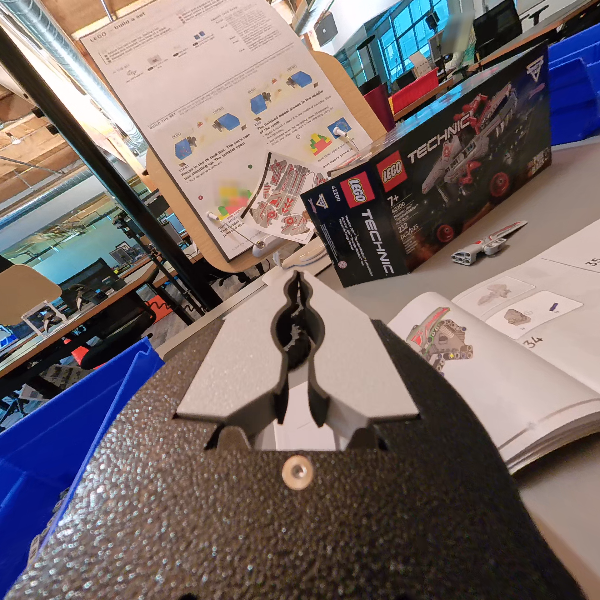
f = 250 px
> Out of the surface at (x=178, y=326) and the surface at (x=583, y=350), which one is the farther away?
the surface at (x=178, y=326)
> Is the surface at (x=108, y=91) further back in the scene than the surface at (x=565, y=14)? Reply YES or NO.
YES
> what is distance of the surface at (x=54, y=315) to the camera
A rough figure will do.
around 164 cm
